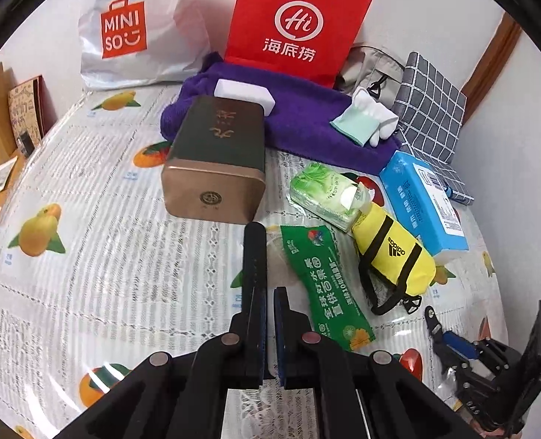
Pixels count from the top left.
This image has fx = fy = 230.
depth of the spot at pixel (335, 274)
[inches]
8
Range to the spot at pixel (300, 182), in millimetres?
232
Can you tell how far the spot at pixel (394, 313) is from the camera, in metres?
0.20
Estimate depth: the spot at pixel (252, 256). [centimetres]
19
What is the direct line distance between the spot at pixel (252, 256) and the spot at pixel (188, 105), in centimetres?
19
